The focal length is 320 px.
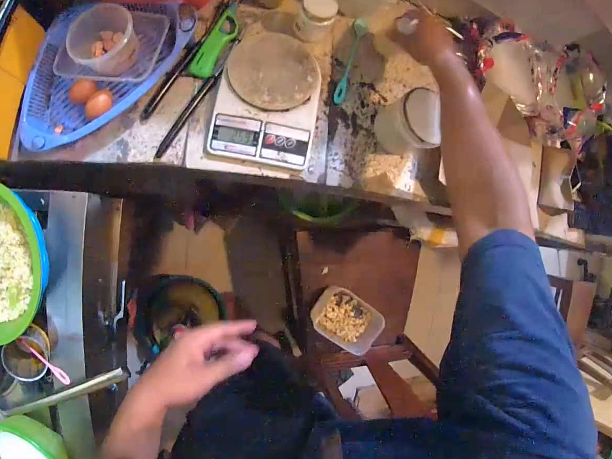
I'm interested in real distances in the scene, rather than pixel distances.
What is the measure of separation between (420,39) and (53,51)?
1.811 feet

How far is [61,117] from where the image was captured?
1.249 ft

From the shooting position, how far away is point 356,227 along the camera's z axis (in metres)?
0.928

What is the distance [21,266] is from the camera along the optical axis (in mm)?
331

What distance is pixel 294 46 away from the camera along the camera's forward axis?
45.1 cm

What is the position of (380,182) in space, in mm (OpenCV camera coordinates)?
(124, -78, 523)

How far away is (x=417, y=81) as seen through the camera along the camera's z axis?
54.4cm

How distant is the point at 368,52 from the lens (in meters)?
0.513

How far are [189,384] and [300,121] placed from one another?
0.381 metres

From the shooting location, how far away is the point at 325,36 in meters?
0.490

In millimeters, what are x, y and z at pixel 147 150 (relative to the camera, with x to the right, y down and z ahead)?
(-231, -122, 429)

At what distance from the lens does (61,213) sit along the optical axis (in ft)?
1.301

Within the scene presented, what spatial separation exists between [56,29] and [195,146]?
319mm

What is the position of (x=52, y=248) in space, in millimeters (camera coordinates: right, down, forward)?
(-399, 23, 395)

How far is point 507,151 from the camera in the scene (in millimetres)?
601
